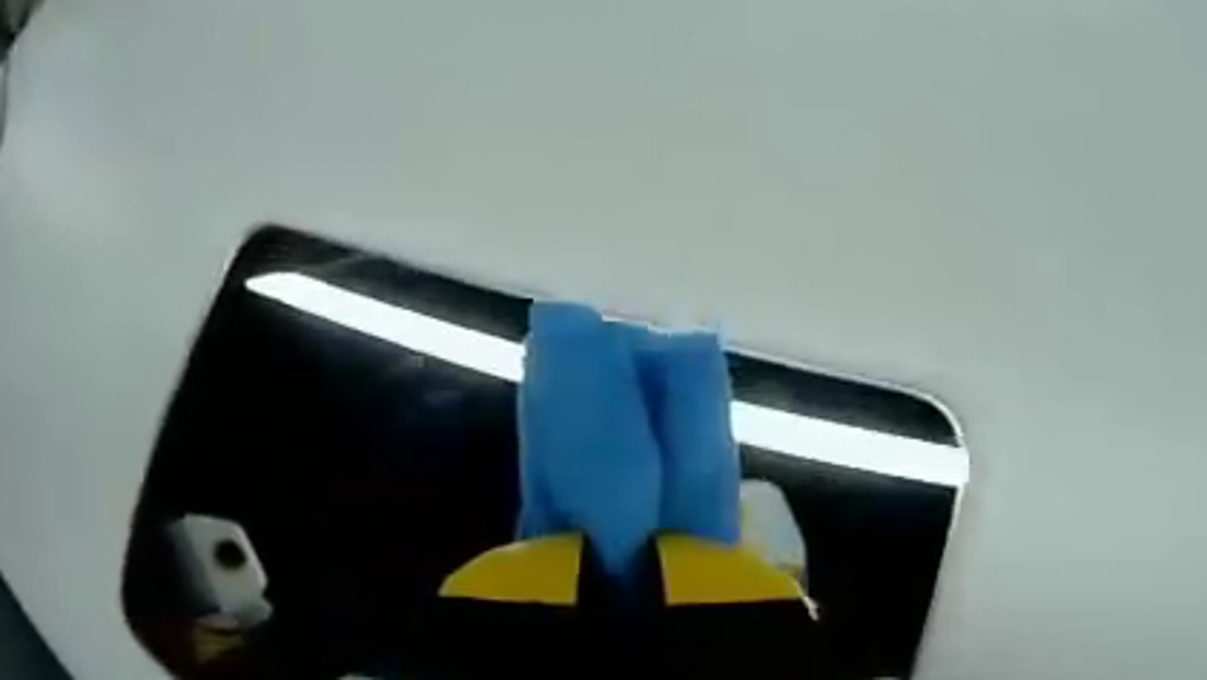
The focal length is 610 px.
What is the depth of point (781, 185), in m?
0.162
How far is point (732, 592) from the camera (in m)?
0.082
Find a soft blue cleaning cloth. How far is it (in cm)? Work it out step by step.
Pixel: (623, 403)
Opposite edges: (520, 437), (729, 437)
Apparent size = 729 - 520 = 209 px
Physical size ≈ 4.0 cm
Depth = focal length * physical size / apparent size = 610 * 4.0 / 209 = 11.7 cm
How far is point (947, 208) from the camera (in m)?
0.149
